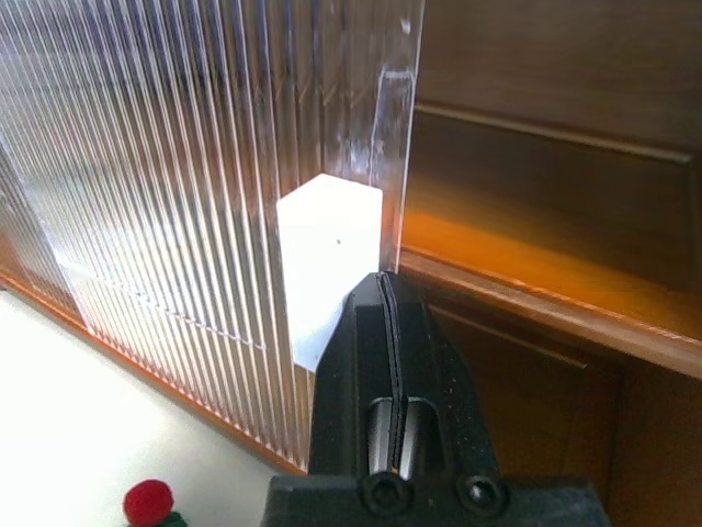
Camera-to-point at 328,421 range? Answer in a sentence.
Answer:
In camera coordinates, the point at 328,421 has a depth of 68 millimetres.
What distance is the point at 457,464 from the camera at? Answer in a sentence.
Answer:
The point at 457,464 lies at roughly 65 millimetres from the camera.
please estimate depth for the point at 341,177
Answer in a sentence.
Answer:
The z-distance from the camera to the point at 341,177 is 107 millimetres.
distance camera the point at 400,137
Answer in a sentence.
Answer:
The range from the camera to the point at 400,137 is 98 millimetres.
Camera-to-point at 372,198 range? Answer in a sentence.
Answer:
The distance between the lens and the point at 372,198 is 104 millimetres.
